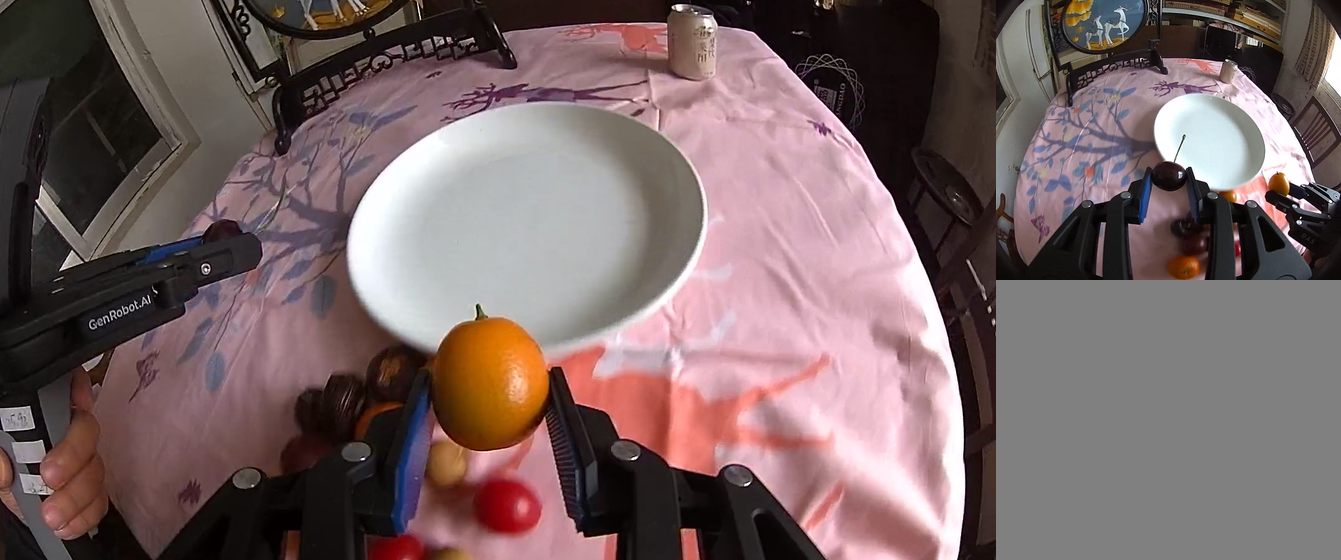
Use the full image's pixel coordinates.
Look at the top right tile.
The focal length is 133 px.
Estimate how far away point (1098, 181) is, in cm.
21.5
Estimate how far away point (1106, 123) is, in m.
0.31
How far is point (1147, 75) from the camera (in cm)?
45.5
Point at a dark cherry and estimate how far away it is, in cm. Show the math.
Location: (1169, 178)
Edges: (1168, 161), (1168, 191)
Size in pixels = 191 - 161 = 30 px
Physical size ≈ 2.6 cm
Distance from the camera = focal length × physical size / size in pixels = 133 × 2.6 / 30 = 11.5 cm
